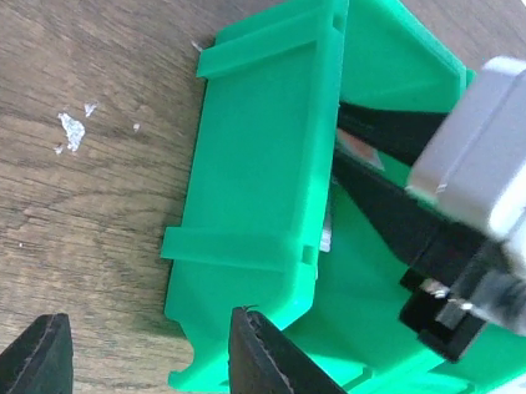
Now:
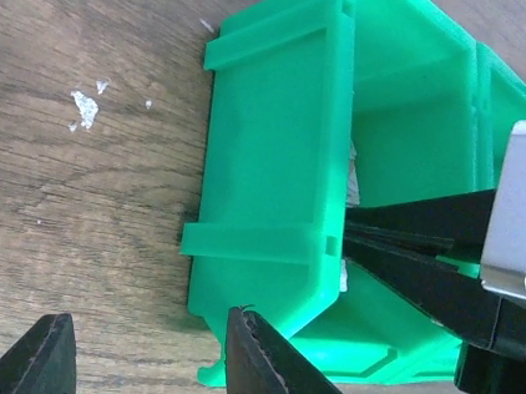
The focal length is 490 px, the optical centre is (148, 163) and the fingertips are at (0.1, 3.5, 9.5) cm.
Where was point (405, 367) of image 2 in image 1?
[379, 387]
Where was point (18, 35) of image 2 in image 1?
[6, 57]
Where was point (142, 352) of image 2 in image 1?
[120, 376]
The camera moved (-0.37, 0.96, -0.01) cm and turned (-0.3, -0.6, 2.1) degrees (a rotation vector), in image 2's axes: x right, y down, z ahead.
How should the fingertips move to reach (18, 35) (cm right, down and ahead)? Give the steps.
In image 1: (6, 57)
Lens distortion: small
With the camera's turn undone = (6, 57) rotated by (0.3, 0.6, -2.1) degrees = (8, 60)
Parallax in y = 60 - 35 = 25 px
Pixels from centre = 60 - 163 = -103 px
Depth = (focal length × move down - pixels from centre × move ahead) / parallax = (490 × 0.96 - (-103) × (-0.01)) / 25 = (470.4 - 1.03) / 25 = 469.37 / 25 = 18.8 cm
Right of the camera = (x - centre x) × depth / focal length = (18 - 148) × 18.8 / 490 = -5.0 cm
Down from the camera = (y - centre y) × depth / focal length = (35 - 163) × 18.8 / 490 = -4.9 cm
Offset = (right, down, depth) - fingertips = (-5.0, -4.9, 18.8) - (0.1, 3.5, 9.5) = (-5.1, -8.4, 9.3) cm
If I closed now, would that point be between the fingertips? no
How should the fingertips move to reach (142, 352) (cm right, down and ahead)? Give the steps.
In image 1: (120, 376)
Lens distortion: small
With the camera's turn undone = (120, 376) rotated by (0.3, 0.6, -2.1) degrees = (133, 374)
Parallax in y = 374 - 352 = 22 px
Pixels from centre = 374 - 163 = 211 px
Depth = (focal length × move down - pixels from centre × move ahead) / parallax = (490 × 0.96 - 211 × (-0.01)) / 22 = (470.4 - (-2.11)) / 22 = 472.51 / 22 = 21.5 cm
Right of the camera = (x - centre x) × depth / focal length = (142 - 148) × 21.5 / 490 = -0.3 cm
Down from the camera = (y - centre y) × depth / focal length = (352 - 163) × 21.5 / 490 = 8.3 cm
Offset = (right, down, depth) - fingertips = (-0.3, 8.3, 21.5) - (0.1, 3.5, 9.5) = (-0.4, 4.8, 12.0) cm
If I closed now, would that point be between the fingertips? no
